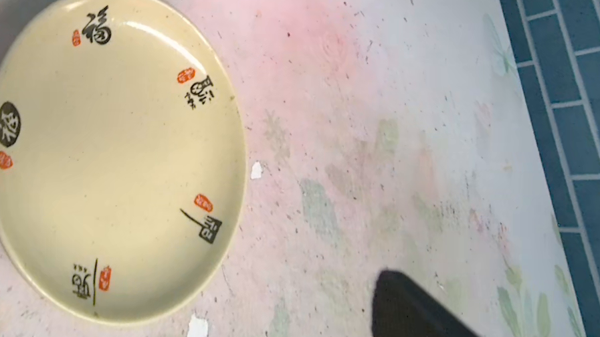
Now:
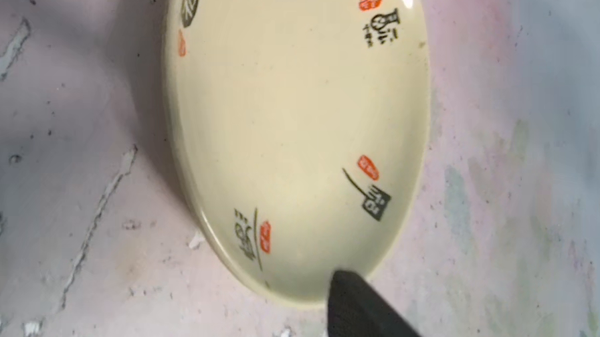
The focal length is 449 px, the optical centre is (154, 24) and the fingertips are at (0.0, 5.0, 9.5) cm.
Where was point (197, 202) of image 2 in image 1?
[26, 268]
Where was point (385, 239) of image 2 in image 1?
[215, 257]
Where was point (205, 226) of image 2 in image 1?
[35, 285]
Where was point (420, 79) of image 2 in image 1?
[235, 124]
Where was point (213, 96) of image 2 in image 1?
[45, 186]
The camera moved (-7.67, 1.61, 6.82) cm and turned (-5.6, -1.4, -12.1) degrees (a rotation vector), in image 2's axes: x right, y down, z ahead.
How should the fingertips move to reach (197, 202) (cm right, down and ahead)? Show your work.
Match in image 1: (26, 268)
Lens distortion: small
With the camera's turn undone = (26, 268) rotated by (5.6, 1.4, 12.1) degrees = (2, 184)
Disparity in x = 2 - 197 = -195 px
Pixels from centre = 2 - 154 = -152 px
Depth = (focal length * move right - pixels from centre * move ahead) / disparity = (449 * (-7.67) - (-152) * 6.82) / (-195) = (-3443.83 - (-1036.64)) / (-195) = -2407.19 / (-195) = 12.3 cm
Right of the camera ~ 1.2 cm
Down from the camera ~ 4.5 cm
From the fingertips = (right, down, depth) - fingertips = (1.2, 4.5, 12.3) - (0.0, 5.0, 9.5) = (1.2, -0.5, 2.8) cm
Would closing now pinch that exact spot? no
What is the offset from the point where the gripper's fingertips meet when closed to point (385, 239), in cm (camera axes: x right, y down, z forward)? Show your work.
Match in image 1: (215, 257)
Lens distortion: small
With the camera's turn undone = (215, 257) rotated by (5.6, 1.4, 12.1) degrees = (179, 213)
Disparity in x = 179 - 385 = -206 px
Pixels from centre = 179 - 154 = 25 px
Depth = (focal length * move right - pixels from centre * move ahead) / disparity = (449 * (-7.67) - 25 * 6.82) / (-206) = (-3443.83 - 170.5) / (-206) = -3614.33 / (-206) = 17.5 cm
Right of the camera ~ 9.0 cm
Down from the camera ~ 7.8 cm
From the fingertips = (right, down, depth) - fingertips = (9.0, 7.8, 17.5) - (0.0, 5.0, 9.5) = (9.0, 2.8, 8.0) cm
Would closing now pinch that exact spot? no
